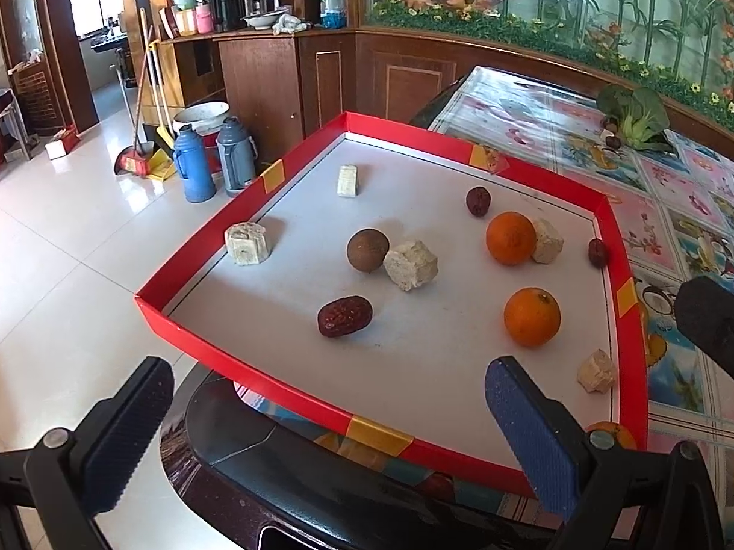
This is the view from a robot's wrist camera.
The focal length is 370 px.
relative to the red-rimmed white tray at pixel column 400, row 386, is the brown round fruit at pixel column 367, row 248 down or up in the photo up
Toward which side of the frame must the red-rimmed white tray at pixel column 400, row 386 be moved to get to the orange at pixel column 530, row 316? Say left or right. right
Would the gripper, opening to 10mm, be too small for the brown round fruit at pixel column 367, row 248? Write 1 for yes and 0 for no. 1
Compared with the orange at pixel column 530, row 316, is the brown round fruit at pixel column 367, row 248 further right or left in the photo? left
